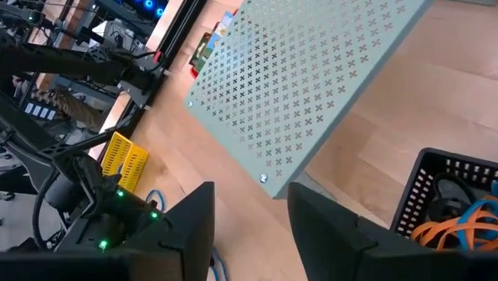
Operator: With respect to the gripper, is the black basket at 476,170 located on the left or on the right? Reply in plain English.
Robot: The side of the gripper that the black basket at 476,170 is on is the right.
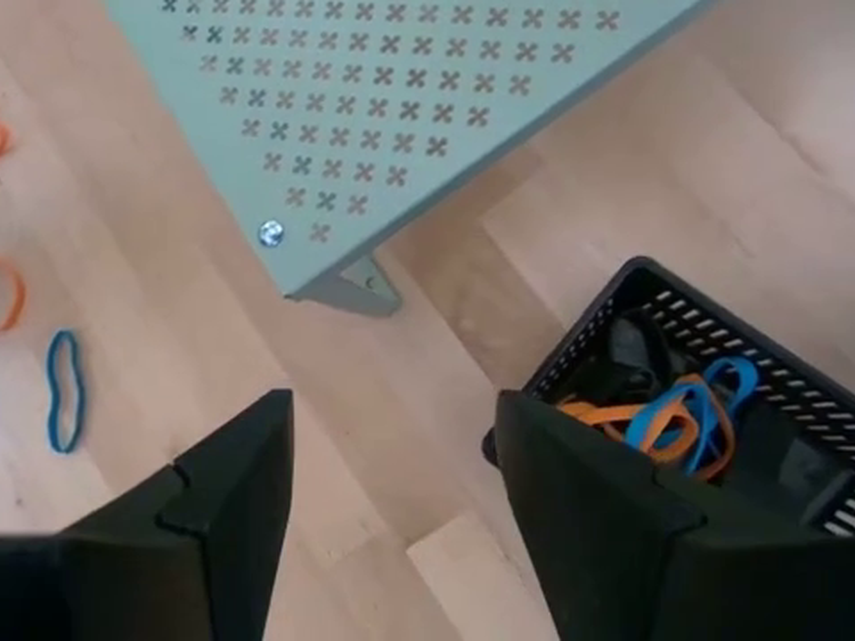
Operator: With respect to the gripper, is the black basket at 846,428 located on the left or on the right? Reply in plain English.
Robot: The side of the gripper that the black basket at 846,428 is on is the right.
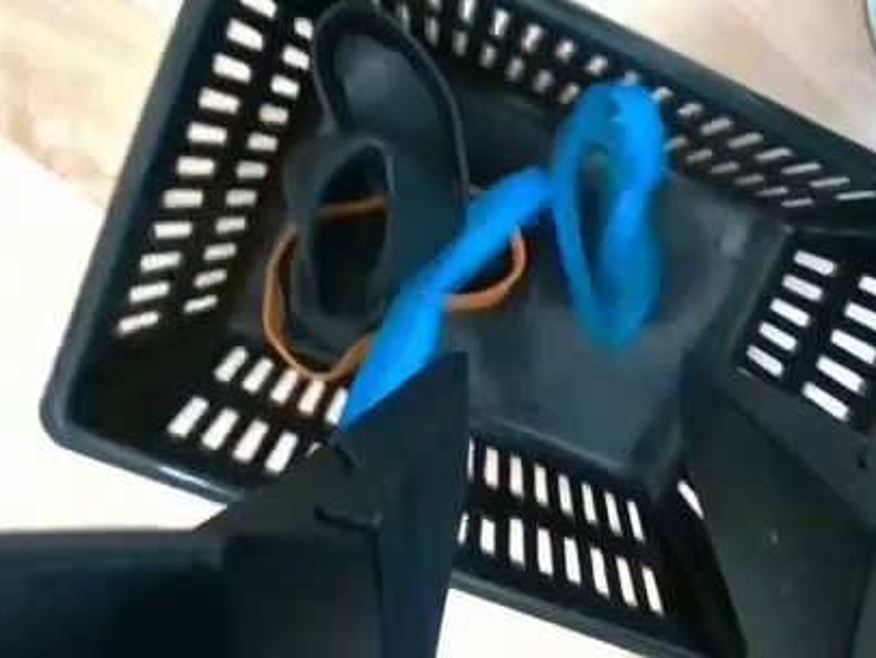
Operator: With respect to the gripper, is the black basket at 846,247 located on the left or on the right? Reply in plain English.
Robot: The side of the gripper that the black basket at 846,247 is on is the right.
